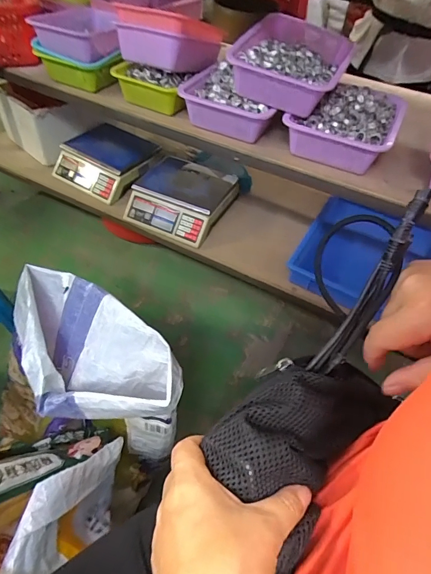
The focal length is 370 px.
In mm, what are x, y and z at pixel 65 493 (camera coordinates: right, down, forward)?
(-180, 248, 441)

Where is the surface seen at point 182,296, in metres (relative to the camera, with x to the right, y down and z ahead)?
(-0.116, 0.033, 1.296)

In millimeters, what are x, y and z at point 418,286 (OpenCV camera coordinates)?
(135, 0, 244)

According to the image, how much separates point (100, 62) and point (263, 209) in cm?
67.4

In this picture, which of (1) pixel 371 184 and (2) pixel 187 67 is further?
(2) pixel 187 67

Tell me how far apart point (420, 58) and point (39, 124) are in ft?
4.188

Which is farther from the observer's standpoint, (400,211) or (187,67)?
(187,67)

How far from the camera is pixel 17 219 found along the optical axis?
129.9 centimetres

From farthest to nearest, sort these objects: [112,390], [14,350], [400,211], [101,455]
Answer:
[400,211] → [14,350] → [112,390] → [101,455]

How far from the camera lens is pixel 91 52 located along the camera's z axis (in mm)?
891

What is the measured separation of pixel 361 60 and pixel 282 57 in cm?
63.0

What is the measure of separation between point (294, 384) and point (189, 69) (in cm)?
88.6

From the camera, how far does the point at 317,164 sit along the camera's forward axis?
0.789 metres

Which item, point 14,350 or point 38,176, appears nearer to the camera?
point 14,350

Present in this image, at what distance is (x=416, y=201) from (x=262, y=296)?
104.8 cm

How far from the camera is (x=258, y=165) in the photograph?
2.717ft

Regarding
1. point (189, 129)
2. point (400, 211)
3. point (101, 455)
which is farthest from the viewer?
point (189, 129)

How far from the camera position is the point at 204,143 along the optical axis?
0.860 meters

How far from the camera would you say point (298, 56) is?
78.1 cm

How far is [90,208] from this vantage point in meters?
1.253

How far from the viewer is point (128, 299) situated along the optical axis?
48.86 inches

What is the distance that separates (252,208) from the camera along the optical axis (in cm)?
129.4

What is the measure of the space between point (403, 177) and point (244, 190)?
0.632 m
